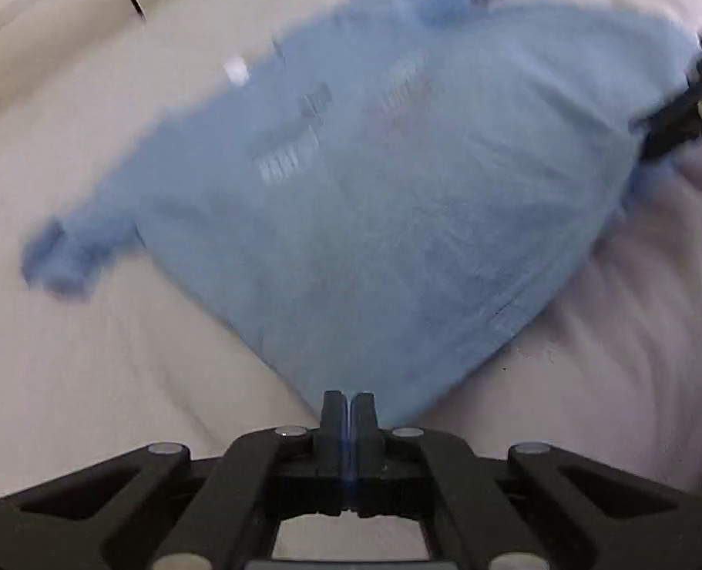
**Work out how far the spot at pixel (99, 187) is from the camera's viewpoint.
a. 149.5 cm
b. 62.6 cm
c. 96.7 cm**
b. 62.6 cm

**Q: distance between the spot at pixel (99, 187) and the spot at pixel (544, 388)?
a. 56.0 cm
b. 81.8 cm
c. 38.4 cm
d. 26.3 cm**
a. 56.0 cm

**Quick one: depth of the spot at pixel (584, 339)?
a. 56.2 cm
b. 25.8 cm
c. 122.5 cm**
b. 25.8 cm

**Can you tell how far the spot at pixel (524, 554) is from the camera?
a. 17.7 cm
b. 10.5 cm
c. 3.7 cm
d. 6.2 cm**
d. 6.2 cm

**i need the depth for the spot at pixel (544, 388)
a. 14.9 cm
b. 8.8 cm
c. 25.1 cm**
c. 25.1 cm

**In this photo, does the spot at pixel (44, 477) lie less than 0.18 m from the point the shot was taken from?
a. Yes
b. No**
b. No

